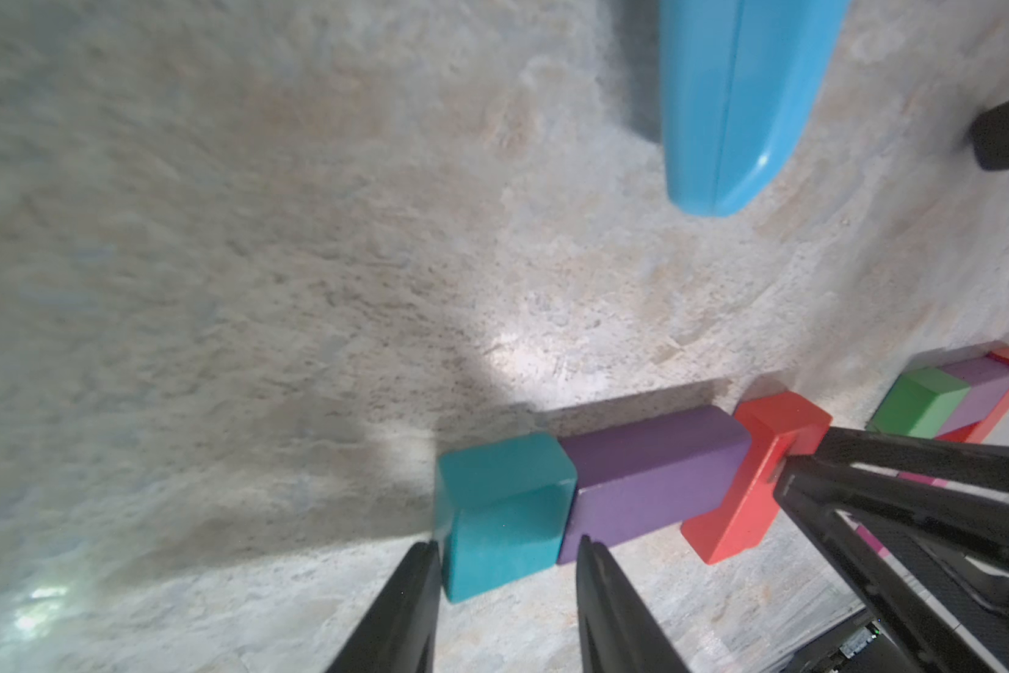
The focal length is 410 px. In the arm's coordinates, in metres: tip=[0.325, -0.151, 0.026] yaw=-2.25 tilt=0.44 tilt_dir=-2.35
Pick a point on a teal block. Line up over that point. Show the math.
Teal block: pixel (502, 512)
Going straight down, the gripper lands at: (512, 554)
Error right in the picture ≈ -0.003 m
Error up in the picture ≈ 0.016 m
Picture right, in the arm's axes = (cos(yaw), sin(yaw)) = (cos(-2.25), sin(-2.25)) = (-0.628, -0.778)
Picture up, in the arm's axes = (-sin(yaw), cos(yaw)) = (0.778, -0.628)
Move = error right × picture right + error up × picture up = -0.003 × (-0.628, -0.778) + 0.016 × (0.778, -0.628) = (0.014, -0.008) m
Goal = tip + move = (0.325, -0.151) + (0.014, -0.008) = (0.339, -0.159) m
Length of the move = √(0.014² + (-0.008)²) = 0.016 m
Lined up before the move (within 0.02 m)? 0.016 < 0.02, so yes
